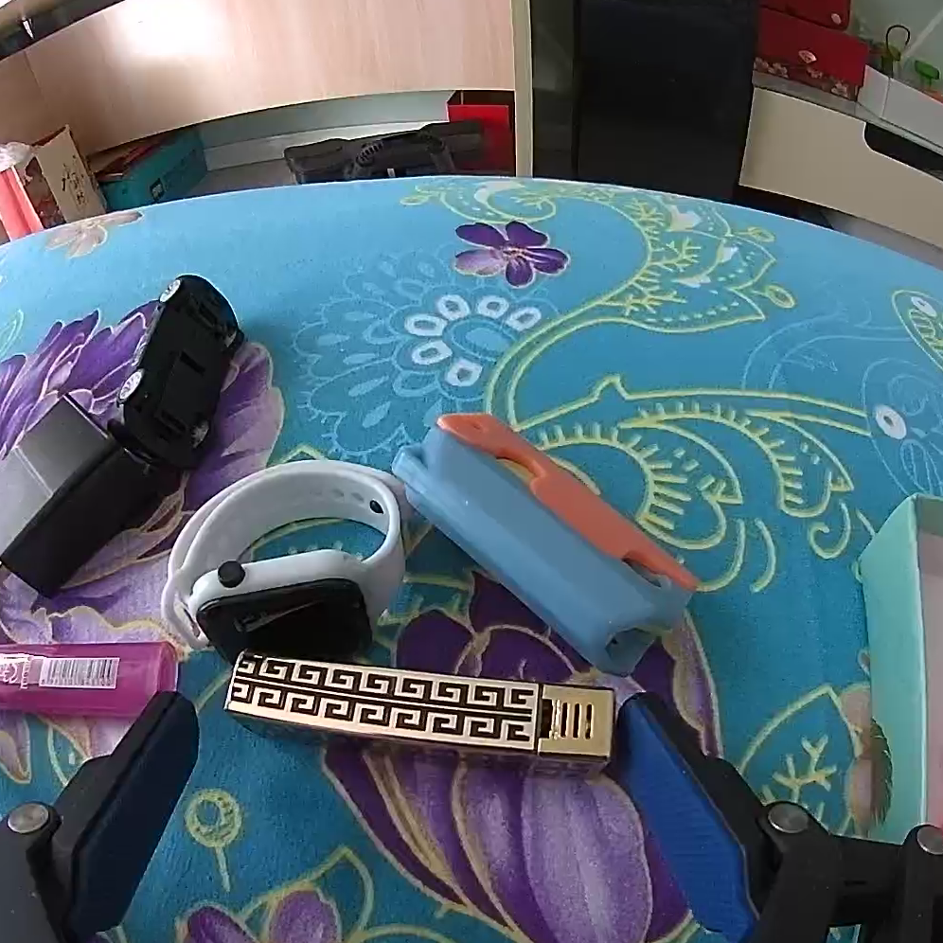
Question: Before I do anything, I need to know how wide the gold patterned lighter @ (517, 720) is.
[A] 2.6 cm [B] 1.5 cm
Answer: [B] 1.5 cm

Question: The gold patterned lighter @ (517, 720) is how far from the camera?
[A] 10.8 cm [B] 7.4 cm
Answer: [A] 10.8 cm

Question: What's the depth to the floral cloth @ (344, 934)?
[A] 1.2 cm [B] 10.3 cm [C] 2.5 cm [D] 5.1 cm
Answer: [B] 10.3 cm

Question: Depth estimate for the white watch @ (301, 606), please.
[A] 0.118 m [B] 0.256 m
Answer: [A] 0.118 m

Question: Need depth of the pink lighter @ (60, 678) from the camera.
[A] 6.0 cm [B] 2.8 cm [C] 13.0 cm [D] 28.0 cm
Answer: [C] 13.0 cm

